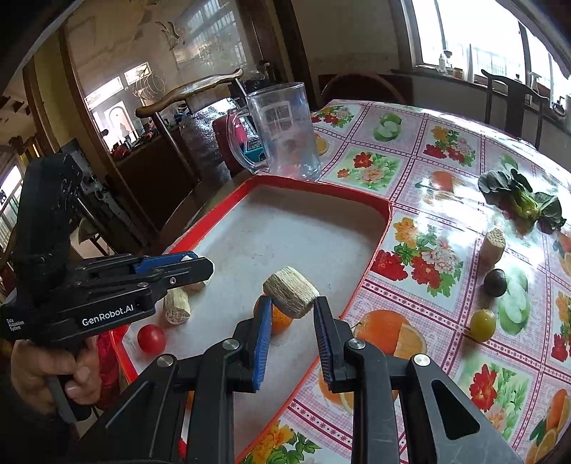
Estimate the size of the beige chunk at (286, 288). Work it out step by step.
Actual size ≈ 2.9 cm
Endpoints: (272, 274), (309, 310)
Apparent size = sqrt((309 - 272)^2 + (310 - 274)^2) = 52 px
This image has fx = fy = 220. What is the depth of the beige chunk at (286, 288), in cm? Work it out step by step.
Distance = focal length * actual size / apparent size = 220 * 2.9 / 52 = 12.3 cm
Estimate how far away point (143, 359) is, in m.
0.176
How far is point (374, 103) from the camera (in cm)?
37.5
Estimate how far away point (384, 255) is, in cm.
20.9
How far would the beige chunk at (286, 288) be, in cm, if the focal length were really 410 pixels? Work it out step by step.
Distance = focal length * actual size / apparent size = 410 * 2.9 / 52 = 22.9 cm
